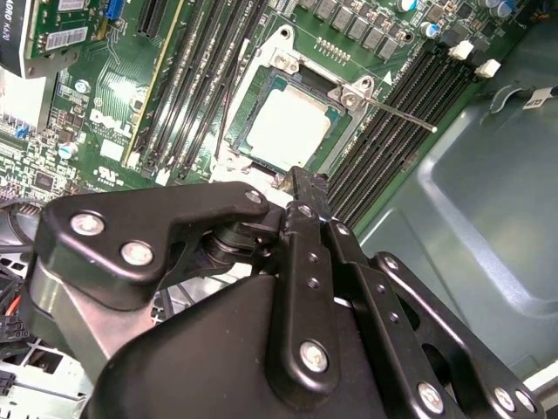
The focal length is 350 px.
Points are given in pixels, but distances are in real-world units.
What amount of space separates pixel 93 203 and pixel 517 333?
0.15 meters

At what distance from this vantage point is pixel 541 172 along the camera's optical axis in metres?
0.15

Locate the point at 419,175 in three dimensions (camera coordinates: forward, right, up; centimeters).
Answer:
(23.2, 9.6, 2.2)

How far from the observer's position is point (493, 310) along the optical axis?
146mm

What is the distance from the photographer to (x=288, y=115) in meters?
0.21

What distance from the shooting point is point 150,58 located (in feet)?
0.65

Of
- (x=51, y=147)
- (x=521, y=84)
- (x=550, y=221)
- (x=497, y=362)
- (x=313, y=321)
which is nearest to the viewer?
(x=313, y=321)

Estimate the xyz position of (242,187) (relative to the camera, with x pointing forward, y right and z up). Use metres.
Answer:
(0.117, -0.012, 0.007)

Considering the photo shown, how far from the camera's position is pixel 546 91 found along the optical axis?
0.17 meters

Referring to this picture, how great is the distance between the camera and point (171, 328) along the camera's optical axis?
62 mm

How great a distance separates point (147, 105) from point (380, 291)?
15.1 centimetres

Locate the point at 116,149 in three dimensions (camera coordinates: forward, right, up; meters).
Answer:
(0.227, -0.107, 0.038)

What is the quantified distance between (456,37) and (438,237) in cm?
10.6

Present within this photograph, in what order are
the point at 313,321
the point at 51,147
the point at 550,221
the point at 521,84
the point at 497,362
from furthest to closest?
1. the point at 51,147
2. the point at 521,84
3. the point at 550,221
4. the point at 497,362
5. the point at 313,321

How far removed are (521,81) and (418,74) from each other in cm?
5.3

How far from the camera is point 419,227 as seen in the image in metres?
0.21

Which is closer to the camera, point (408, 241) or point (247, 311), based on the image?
point (247, 311)

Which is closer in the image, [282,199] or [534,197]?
[534,197]

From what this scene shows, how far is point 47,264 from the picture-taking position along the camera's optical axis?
0.218 ft

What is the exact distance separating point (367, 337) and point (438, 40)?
0.17m

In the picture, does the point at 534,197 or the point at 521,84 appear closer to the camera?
the point at 534,197

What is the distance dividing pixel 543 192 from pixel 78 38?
0.22 metres

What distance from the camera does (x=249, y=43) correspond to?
19.3 cm
